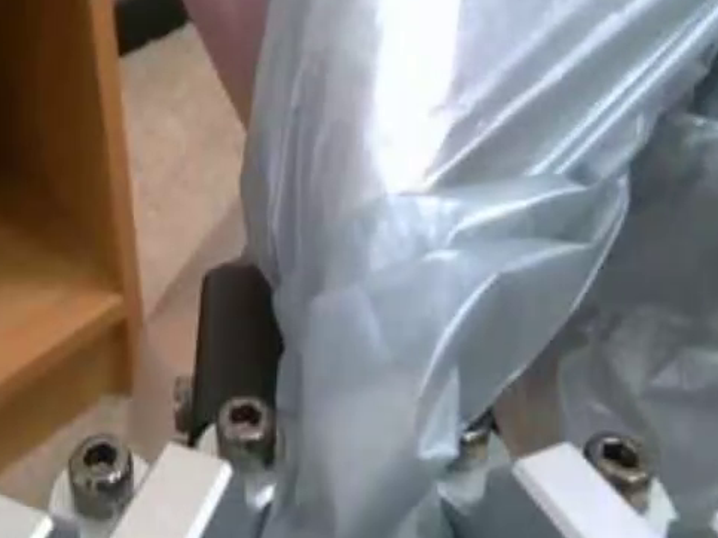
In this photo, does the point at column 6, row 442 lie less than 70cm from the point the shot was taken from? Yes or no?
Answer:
Yes.
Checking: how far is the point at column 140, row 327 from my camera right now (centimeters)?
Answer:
Maybe 46.9cm.
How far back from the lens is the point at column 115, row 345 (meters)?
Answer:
Close to 0.462m.
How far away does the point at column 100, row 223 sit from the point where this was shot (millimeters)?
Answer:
It's roughly 437mm from the lens.
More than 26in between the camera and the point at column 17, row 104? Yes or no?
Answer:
No.
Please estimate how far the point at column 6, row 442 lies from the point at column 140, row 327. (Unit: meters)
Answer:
About 0.099m, straight-line.
